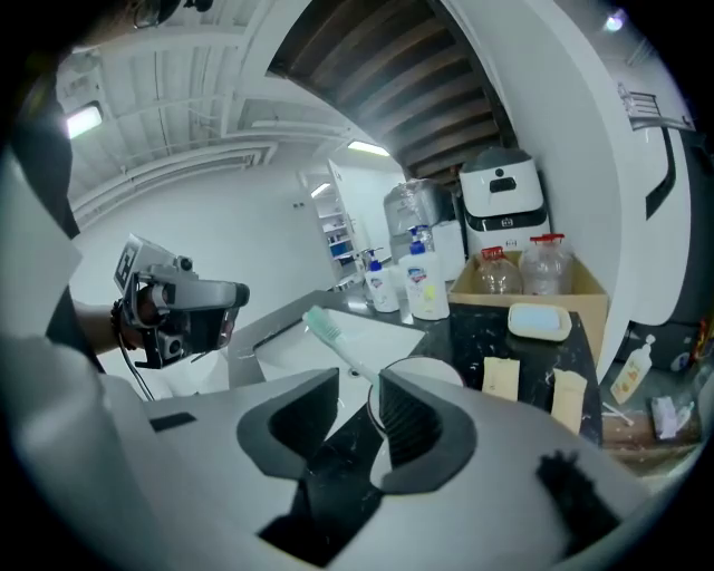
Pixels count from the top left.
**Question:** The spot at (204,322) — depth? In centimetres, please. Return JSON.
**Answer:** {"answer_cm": 15.2}

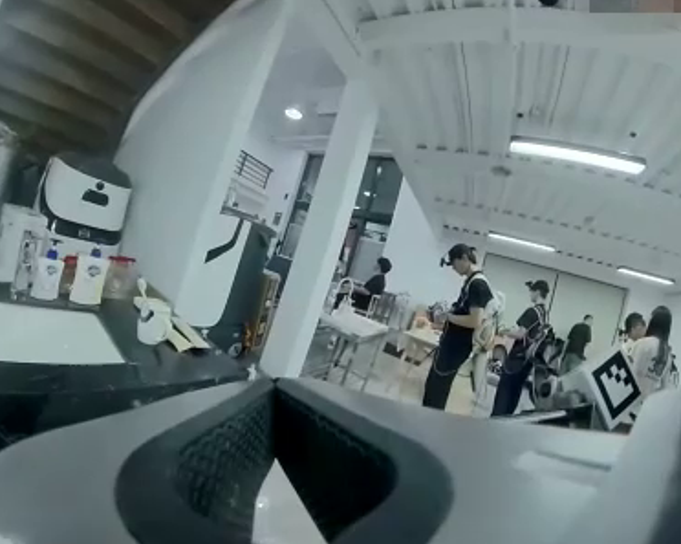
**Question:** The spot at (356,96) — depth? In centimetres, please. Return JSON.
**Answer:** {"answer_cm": 195.7}

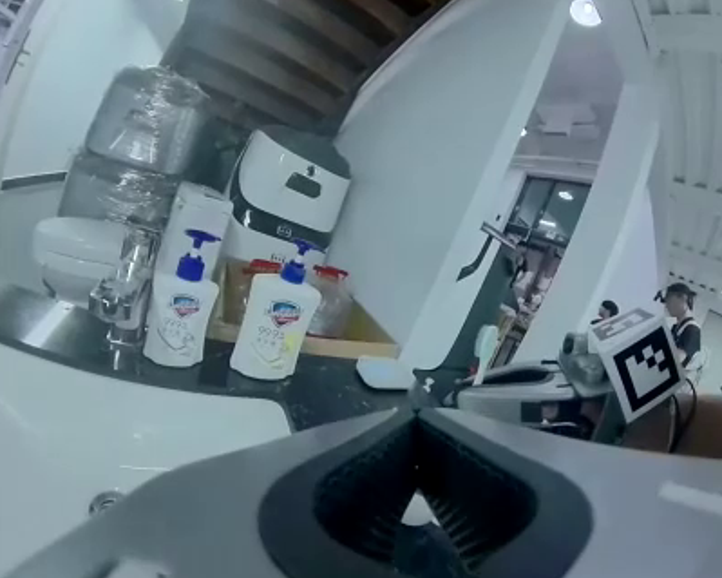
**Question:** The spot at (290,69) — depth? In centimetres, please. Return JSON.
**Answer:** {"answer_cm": 169.4}

